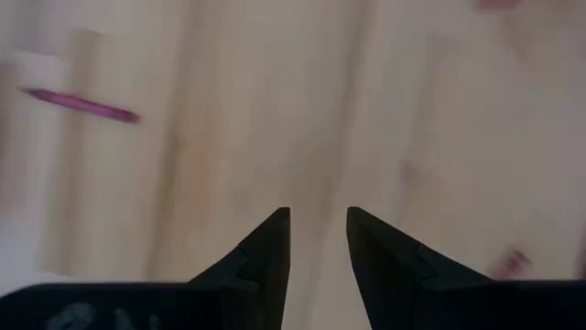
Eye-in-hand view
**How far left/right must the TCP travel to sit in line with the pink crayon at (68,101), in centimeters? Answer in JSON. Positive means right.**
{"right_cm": -19.2}

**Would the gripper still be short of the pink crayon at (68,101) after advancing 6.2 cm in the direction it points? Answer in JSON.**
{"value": true}

